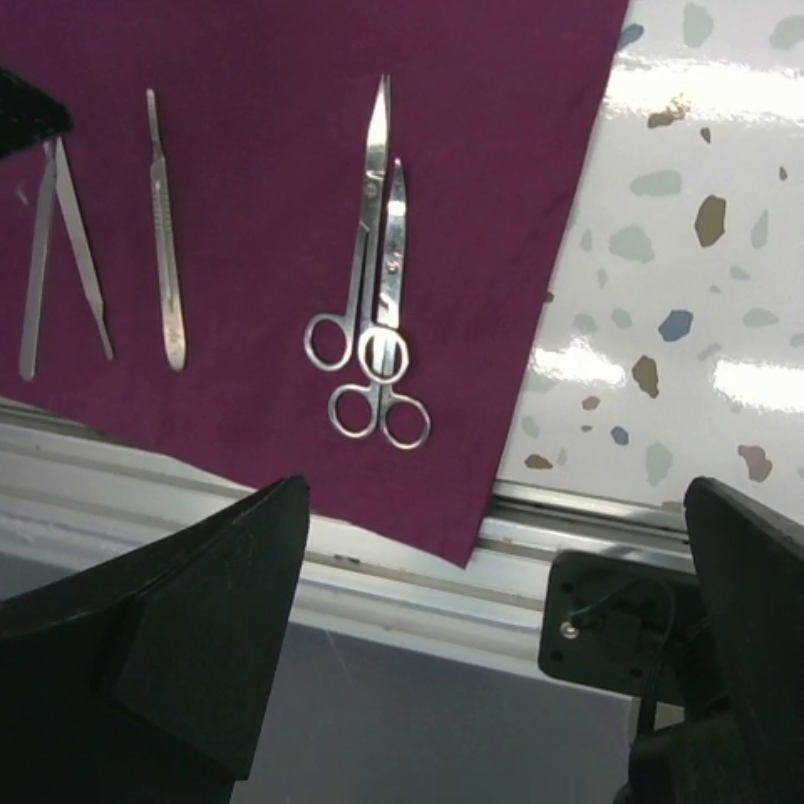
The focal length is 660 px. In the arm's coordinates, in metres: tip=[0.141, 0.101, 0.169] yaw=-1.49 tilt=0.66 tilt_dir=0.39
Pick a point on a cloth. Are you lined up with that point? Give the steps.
Cloth: pixel (263, 84)
Where the gripper would land if lowered vertically: (583, 365)
Error right in the image ~ -0.147 m
Error up in the image ~ 0.125 m
Image right, in the arm's axes = (cos(yaw), sin(yaw)) = (cos(-1.49), sin(-1.49)) = (0.081, -0.997)
Image up, in the arm's axes = (-sin(yaw), cos(yaw)) = (0.997, 0.081)
Move = error right * image right + error up * image up = -0.147 * (0.081, -0.997) + 0.125 * (0.997, 0.081) = (0.113, 0.157) m
Goal = tip + move = (0.141, 0.101) + (0.113, 0.157) = (0.254, 0.258) m
Length of the move = sqrt(0.113**2 + 0.157**2) = 0.193 m
Lined up (within 0.02 m)? 0.193 >= 0.02, so no
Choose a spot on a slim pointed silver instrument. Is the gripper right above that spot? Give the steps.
Slim pointed silver instrument: pixel (175, 335)
Where the gripper would land if lowered vertically: (583, 365)
Error right in the image ~ -0.213 m
Error up in the image ~ 0.008 m
Image right, in the arm's axes = (cos(yaw), sin(yaw)) = (cos(-1.49), sin(-1.49)) = (0.081, -0.997)
Image up, in the arm's axes = (-sin(yaw), cos(yaw)) = (0.997, 0.081)
Move = error right * image right + error up * image up = -0.213 * (0.081, -0.997) + 0.008 * (0.997, 0.081) = (-0.009, 0.213) m
Goal = tip + move = (0.141, 0.101) + (-0.009, 0.213) = (0.132, 0.314) m
Length of the move = sqrt((-0.009)**2 + 0.213**2) = 0.213 m
Lined up (within 0.02 m)? 0.213 >= 0.02, so no
